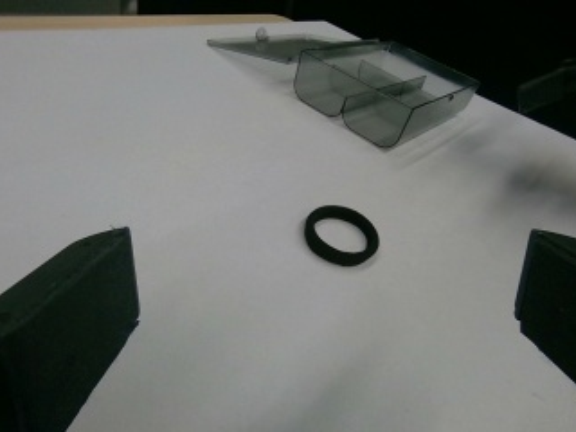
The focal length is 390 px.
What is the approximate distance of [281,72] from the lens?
431 millimetres

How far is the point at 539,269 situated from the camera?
0.081 m

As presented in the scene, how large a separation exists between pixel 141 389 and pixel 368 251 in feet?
0.468

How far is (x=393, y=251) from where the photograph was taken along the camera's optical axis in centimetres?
25.1

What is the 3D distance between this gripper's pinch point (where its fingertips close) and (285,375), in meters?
0.085

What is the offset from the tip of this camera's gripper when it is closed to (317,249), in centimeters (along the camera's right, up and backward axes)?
(0.7, -1.2, -11.7)

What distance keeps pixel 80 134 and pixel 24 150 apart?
0.036 m

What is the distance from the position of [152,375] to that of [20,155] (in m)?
0.166

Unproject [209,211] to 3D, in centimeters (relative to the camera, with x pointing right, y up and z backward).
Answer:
(-4.7, 0.3, -23.8)

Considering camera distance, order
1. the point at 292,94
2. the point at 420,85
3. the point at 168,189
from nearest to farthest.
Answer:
the point at 168,189 → the point at 292,94 → the point at 420,85

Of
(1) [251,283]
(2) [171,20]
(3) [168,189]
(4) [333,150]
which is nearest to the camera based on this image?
(1) [251,283]

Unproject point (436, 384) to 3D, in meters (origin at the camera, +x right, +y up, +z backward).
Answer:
(0.071, -0.080, -0.185)

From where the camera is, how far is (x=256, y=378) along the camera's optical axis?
0.546 ft

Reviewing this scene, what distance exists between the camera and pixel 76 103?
0.291 m

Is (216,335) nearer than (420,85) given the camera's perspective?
Yes

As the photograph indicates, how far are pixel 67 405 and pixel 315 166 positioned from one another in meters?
0.256

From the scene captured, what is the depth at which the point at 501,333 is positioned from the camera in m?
0.219

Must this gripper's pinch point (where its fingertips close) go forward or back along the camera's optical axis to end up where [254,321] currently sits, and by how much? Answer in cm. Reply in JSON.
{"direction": "forward", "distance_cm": 7.4}

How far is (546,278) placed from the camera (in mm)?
79

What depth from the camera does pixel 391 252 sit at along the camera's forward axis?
24.9cm

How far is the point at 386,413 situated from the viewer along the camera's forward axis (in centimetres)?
16.8

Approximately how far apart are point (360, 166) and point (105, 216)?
197mm

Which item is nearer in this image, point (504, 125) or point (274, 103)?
point (274, 103)

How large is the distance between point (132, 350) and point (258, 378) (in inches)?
2.13

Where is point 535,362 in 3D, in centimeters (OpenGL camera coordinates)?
(13.4, -8.0, -20.9)

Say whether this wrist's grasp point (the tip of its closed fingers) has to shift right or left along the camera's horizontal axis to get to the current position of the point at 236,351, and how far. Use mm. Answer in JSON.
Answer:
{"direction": "left", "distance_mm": 33}
